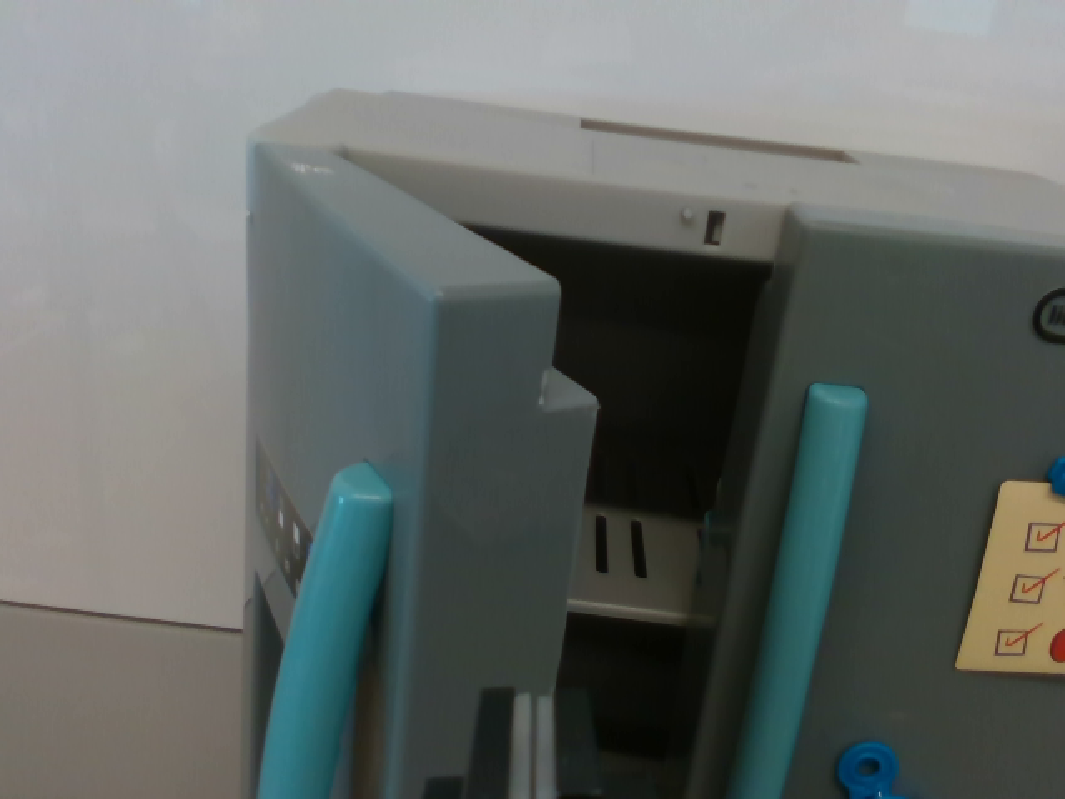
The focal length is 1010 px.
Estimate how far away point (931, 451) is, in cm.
34.0
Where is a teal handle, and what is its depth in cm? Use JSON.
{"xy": [834, 420], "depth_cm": 32.5}
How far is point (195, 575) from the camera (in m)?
0.606
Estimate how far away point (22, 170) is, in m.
0.528
